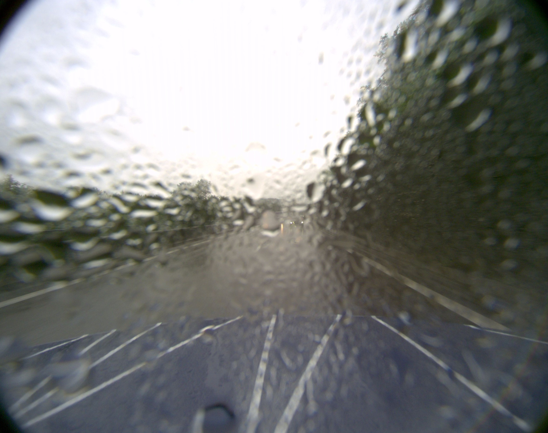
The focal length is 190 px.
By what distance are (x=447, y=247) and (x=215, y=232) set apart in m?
16.7

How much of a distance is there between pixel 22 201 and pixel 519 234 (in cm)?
2061

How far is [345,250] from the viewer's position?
8.79m

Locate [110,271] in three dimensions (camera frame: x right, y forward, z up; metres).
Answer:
(-5.34, 6.25, -1.72)

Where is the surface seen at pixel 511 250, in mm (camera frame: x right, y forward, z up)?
(4416, 3593, -586)

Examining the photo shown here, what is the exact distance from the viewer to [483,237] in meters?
4.19

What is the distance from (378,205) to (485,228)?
534 cm

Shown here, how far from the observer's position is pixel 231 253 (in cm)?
890

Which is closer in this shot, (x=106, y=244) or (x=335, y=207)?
(x=106, y=244)

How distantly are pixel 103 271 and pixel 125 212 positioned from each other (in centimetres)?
1325

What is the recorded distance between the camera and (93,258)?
689 cm

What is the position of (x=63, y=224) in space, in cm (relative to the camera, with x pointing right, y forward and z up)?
(-1381, 1258, -39)

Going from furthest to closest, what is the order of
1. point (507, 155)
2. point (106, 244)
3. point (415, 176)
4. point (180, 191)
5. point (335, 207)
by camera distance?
point (180, 191), point (335, 207), point (106, 244), point (415, 176), point (507, 155)

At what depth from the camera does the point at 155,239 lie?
1018 centimetres

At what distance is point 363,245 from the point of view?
30.2 feet

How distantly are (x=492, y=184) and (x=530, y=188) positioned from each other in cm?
66

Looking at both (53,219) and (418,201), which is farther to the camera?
(53,219)

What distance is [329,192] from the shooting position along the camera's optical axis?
85.7ft

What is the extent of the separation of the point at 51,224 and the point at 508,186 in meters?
19.6

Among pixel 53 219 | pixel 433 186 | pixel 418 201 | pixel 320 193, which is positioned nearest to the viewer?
pixel 433 186

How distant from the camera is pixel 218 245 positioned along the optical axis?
11.5 meters

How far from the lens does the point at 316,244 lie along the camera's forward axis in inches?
415

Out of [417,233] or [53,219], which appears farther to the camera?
[53,219]
